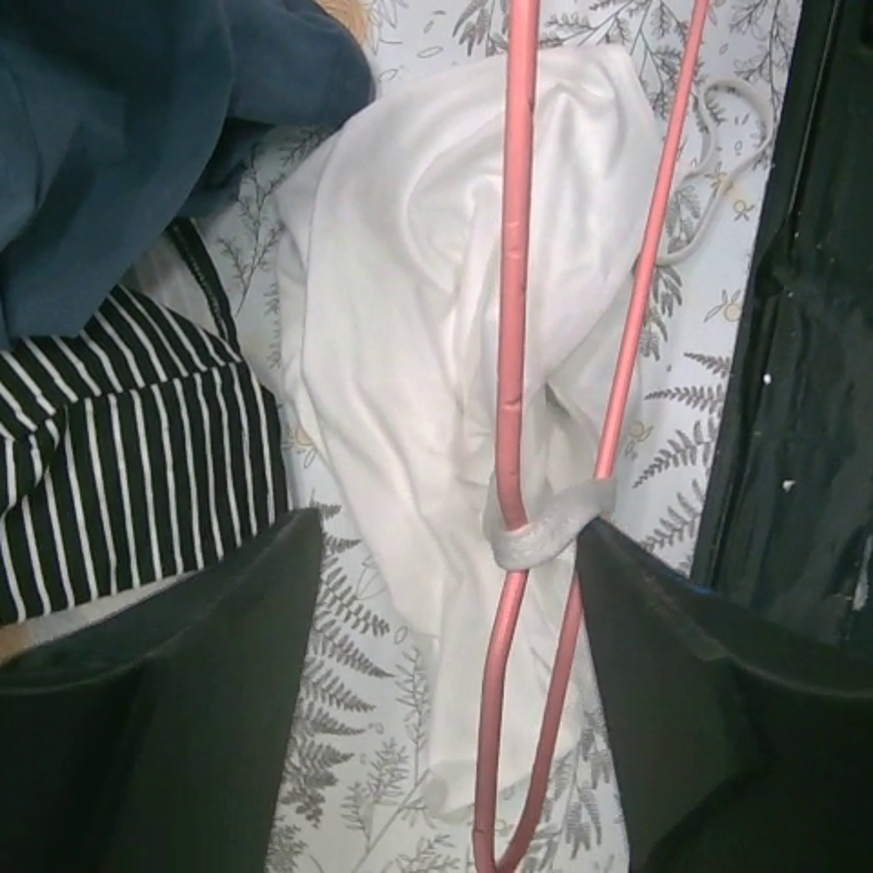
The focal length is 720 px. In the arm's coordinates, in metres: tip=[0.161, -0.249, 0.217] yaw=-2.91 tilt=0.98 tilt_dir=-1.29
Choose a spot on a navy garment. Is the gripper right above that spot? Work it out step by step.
Navy garment: at (60, 126)
Spot straight below the gripper: (482, 521)
Offset right in the picture ≈ -0.143 m
Offset up in the picture ≈ 0.139 m
Picture right, in the arm's axes = (cos(yaw), sin(yaw)) = (cos(-2.91), sin(-2.91)) = (-0.973, -0.230)
Picture up, in the arm's axes = (-sin(yaw), cos(yaw)) = (0.230, -0.973)
Move = offset right · picture right + offset up · picture up = -0.143 · (-0.973, -0.230) + 0.139 · (0.230, -0.973) = (0.171, -0.102) m
New position = tip + move = (0.161, -0.249) + (0.171, -0.102) = (0.332, -0.351) m
Distance to move = √(0.171² + (-0.102)²) = 0.199 m
Lined up (within 0.02 m)? 0.199 ≥ 0.02, so no
